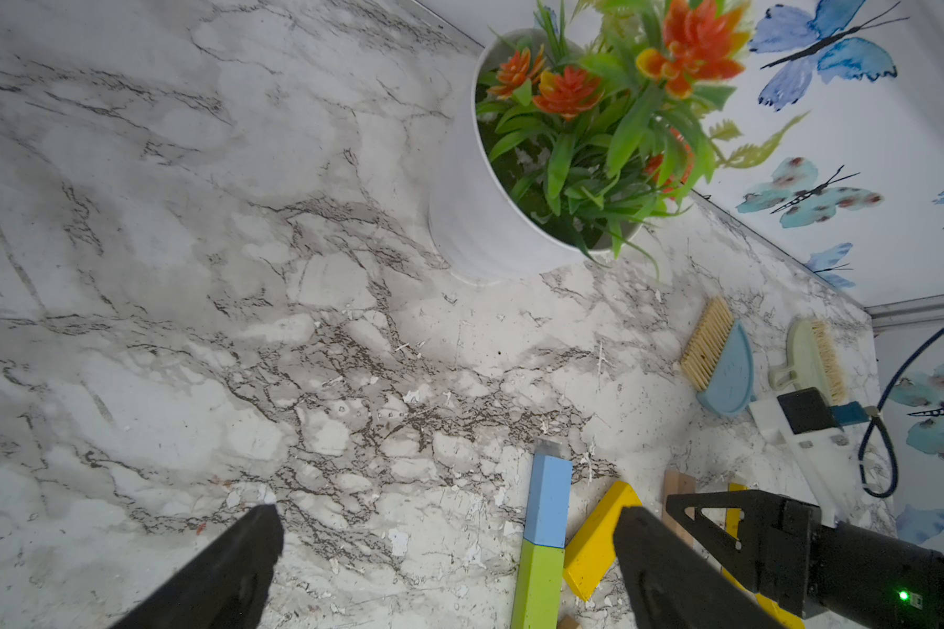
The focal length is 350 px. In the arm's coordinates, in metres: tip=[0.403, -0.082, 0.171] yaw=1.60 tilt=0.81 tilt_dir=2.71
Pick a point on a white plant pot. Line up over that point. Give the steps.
White plant pot: pixel (491, 243)
Spot straight below the gripper: (345, 455)
Gap right in the image ~ 0.063 m
Gap up in the image ~ 0.118 m
Image right, in the arm's axes = (cos(yaw), sin(yaw)) = (cos(1.60), sin(1.60)) = (-0.029, 1.000)
Image up, in the arm's axes = (-sin(yaw), cos(yaw)) = (-1.000, -0.029)
Move = gap right * image right + gap up * image up = 0.063 * (-0.029, 1.000) + 0.118 * (-1.000, -0.029) = (-0.120, 0.060) m
New position = tip + move = (0.403, -0.082) + (-0.120, 0.060) = (0.283, -0.022) m
Length of the move = sqrt((-0.120)**2 + 0.060**2) = 0.134 m
Already lined up (within 0.02 m)? 0.134 >= 0.02, so no
